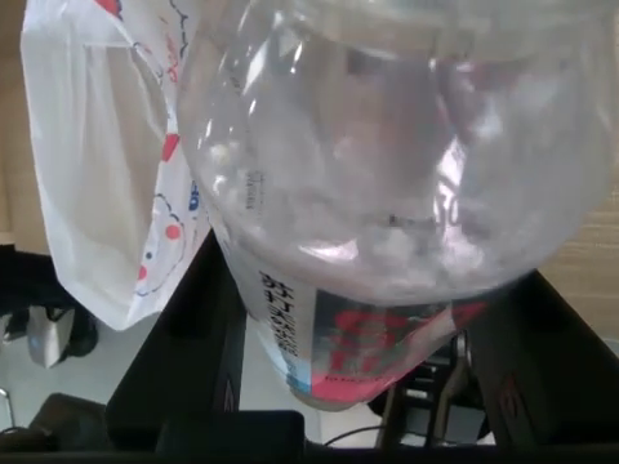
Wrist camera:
what depth is the spot at (10, 57) at
Measure in inches.
28.2 inches

I'm trying to figure out if the spot at (13, 98) or the spot at (75, 329) is closer to the camera. Which?
The spot at (13, 98)

Please determine how far apart the spot at (13, 98) and the spot at (10, 57) are. Measure in inches.
2.8 inches

